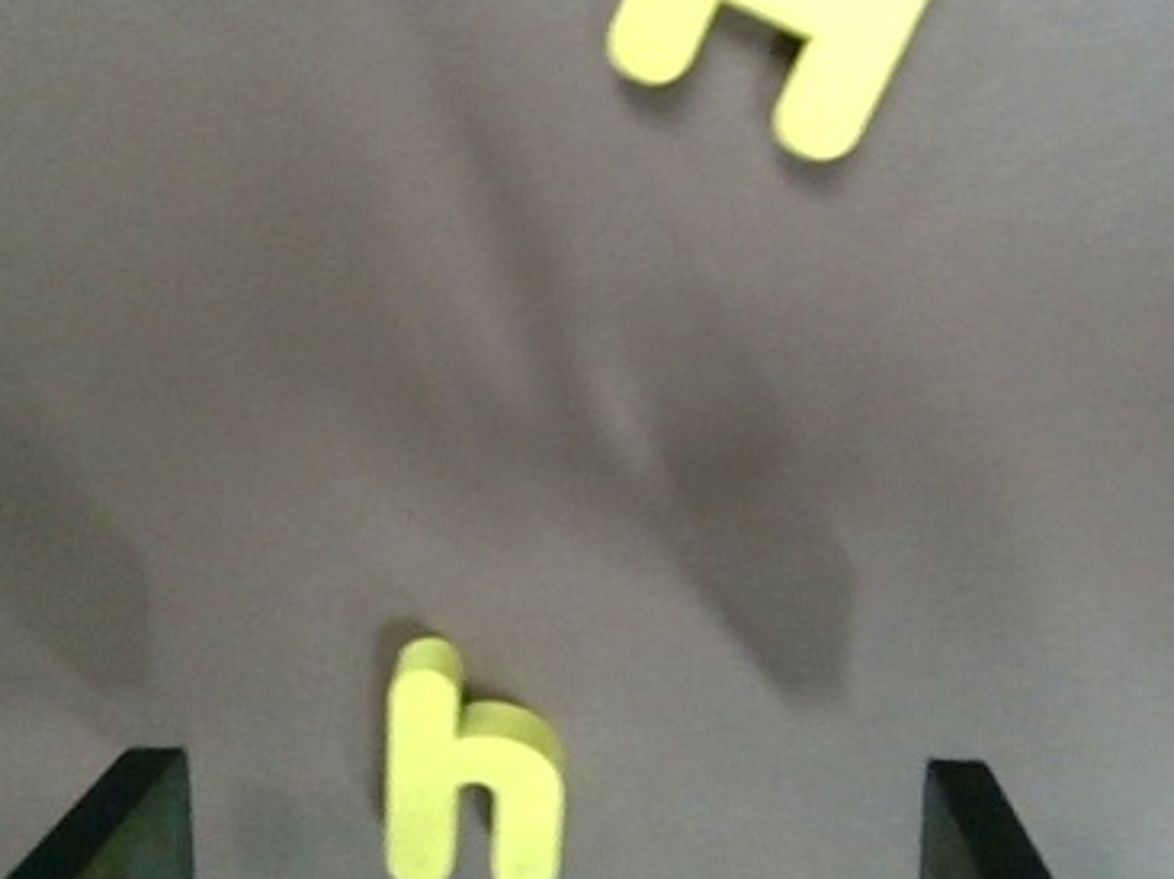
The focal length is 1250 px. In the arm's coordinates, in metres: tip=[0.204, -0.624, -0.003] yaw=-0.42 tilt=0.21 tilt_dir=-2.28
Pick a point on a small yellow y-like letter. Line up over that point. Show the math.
Small yellow y-like letter: at (463, 771)
Spot straight below the gripper: (560, 820)
Offset right in the picture ≈ -0.013 m
Offset up in the picture ≈ 0.009 m
Picture right, in the arm's axes = (cos(yaw), sin(yaw)) = (cos(-0.42), sin(-0.42)) = (0.913, -0.408)
Picture up, in the arm's axes = (-sin(yaw), cos(yaw)) = (0.408, 0.913)
Move = offset right * picture right + offset up * picture up = -0.013 * (0.913, -0.408) + 0.009 * (0.408, 0.913) = (-0.008, 0.014) m
New position = tip + move = (0.204, -0.624) + (-0.008, 0.014) = (0.196, -0.610) m
Length of the move = sqrt((-0.008)^2 + 0.014^2) = 0.016 m
Lined up already (within 0.02 m)? 0.016 < 0.02, so yes
